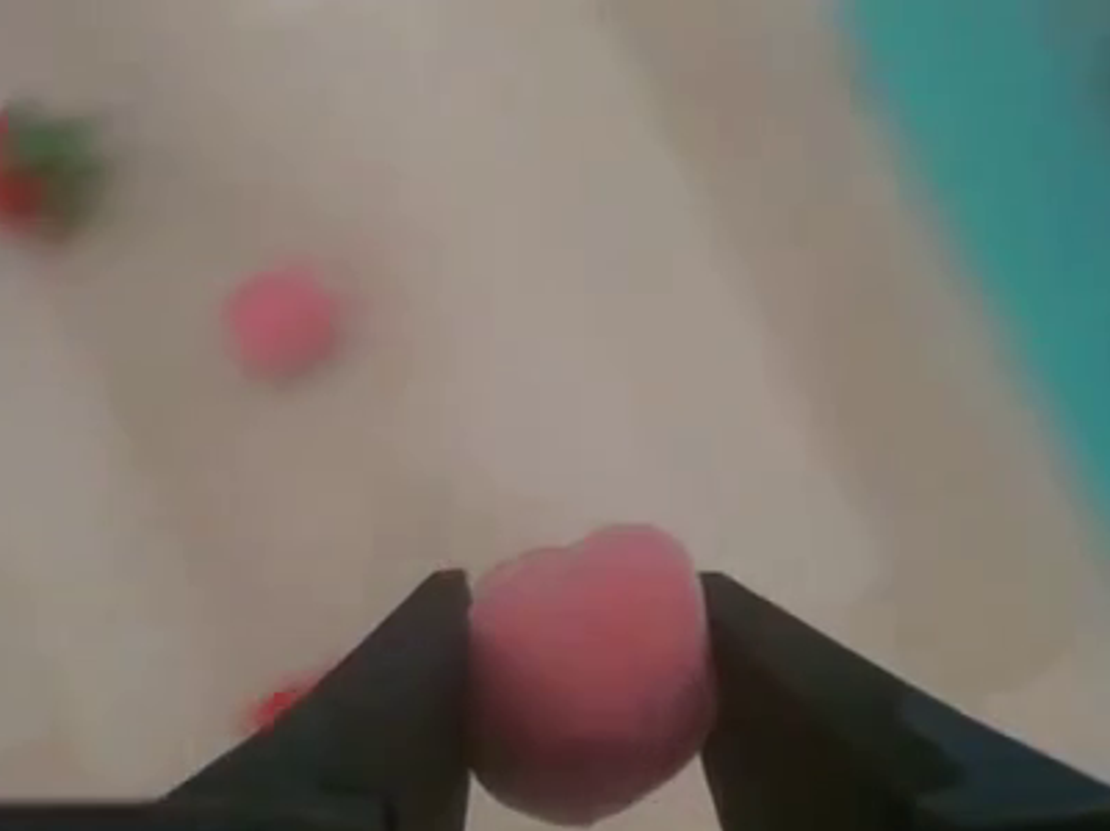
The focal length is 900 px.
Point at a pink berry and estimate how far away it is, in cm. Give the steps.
Position in the image: (585, 663)
Edges: (573, 545), (605, 815)
Apparent size = √((605 − 573)² + (815 − 545)²) = 272 px
Actual size ≈ 2.8 cm
Depth = focal length × actual size / apparent size = 900 × 2.8 / 272 = 9.3 cm
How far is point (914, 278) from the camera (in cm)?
27.9
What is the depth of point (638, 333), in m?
0.27
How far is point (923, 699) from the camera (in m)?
0.07
